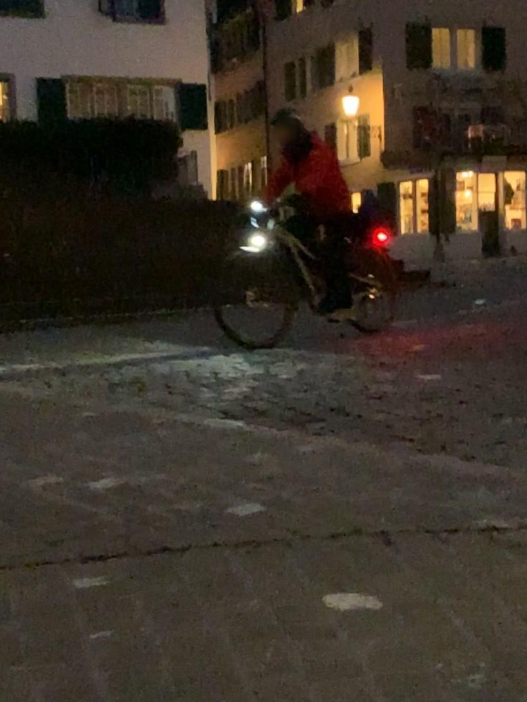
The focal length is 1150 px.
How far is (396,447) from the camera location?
3944mm

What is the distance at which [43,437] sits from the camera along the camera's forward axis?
4.40 meters

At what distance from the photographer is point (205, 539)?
280 centimetres

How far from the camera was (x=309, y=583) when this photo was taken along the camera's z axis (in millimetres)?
2359

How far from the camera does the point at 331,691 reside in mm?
1708

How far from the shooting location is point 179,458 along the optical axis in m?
3.90

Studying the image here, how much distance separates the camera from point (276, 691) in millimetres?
1712

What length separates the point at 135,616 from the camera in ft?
7.06
